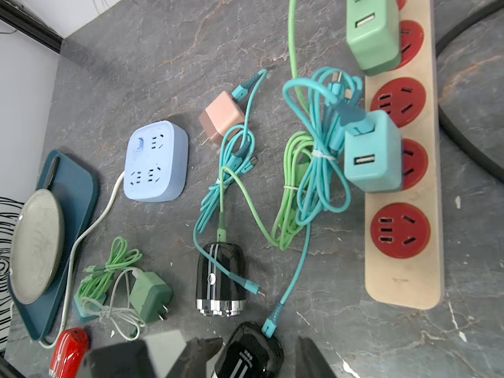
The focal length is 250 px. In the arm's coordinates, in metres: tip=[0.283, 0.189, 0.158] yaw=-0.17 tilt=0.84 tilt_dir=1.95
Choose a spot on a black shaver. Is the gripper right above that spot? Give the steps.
Black shaver: at (218, 293)
Spot straight below the gripper: (336, 304)
Offset right in the image ≈ -0.106 m
Offset up in the image ≈ 0.006 m
Image right, in the arm's axes = (cos(yaw), sin(yaw)) = (cos(-0.17), sin(-0.17)) = (0.986, -0.169)
Image up, in the arm's axes = (-sin(yaw), cos(yaw)) = (0.169, 0.986)
Move = offset right · image right + offset up · image up = -0.106 · (0.986, -0.169) + 0.006 · (0.169, 0.986) = (-0.104, 0.024) m
Goal = tip + move = (0.283, 0.189) + (-0.104, 0.024) = (0.179, 0.213) m
Distance to move = √((-0.104)² + 0.024²) = 0.107 m
Lined up (within 0.02 m)? 0.107 ≥ 0.02, so no
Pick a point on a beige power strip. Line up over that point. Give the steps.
Beige power strip: at (406, 282)
Spot straight below the gripper: (336, 304)
Offset right in the image ≈ 0.054 m
Offset up in the image ≈ 0.020 m
Image right, in the arm's axes = (cos(yaw), sin(yaw)) = (cos(-0.17), sin(-0.17)) = (0.986, -0.169)
Image up, in the arm's axes = (-sin(yaw), cos(yaw)) = (0.169, 0.986)
Move = offset right · image right + offset up · image up = 0.054 · (0.986, -0.169) + 0.020 · (0.169, 0.986) = (0.057, 0.011) m
Goal = tip + move = (0.283, 0.189) + (0.057, 0.011) = (0.340, 0.200) m
Distance to move = √(0.057² + 0.011²) = 0.058 m
Already lined up (within 0.02 m)? 0.058 ≥ 0.02, so no
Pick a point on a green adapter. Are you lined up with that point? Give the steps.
Green adapter: at (151, 293)
Spot straight below the gripper: (336, 304)
Offset right in the image ≈ -0.211 m
Offset up in the image ≈ 0.000 m
Image right, in the arm's axes = (cos(yaw), sin(yaw)) = (cos(-0.17), sin(-0.17)) = (0.986, -0.169)
Image up, in the arm's axes = (-sin(yaw), cos(yaw)) = (0.169, 0.986)
Move = offset right · image right + offset up · image up = -0.211 · (0.986, -0.169) + 0.000 · (0.169, 0.986) = (-0.208, 0.036) m
Goal = tip + move = (0.283, 0.189) + (-0.208, 0.036) = (0.075, 0.225) m
Distance to move = √((-0.208)² + 0.036²) = 0.211 m
Lined up (within 0.02 m)? 0.211 ≥ 0.02, so no
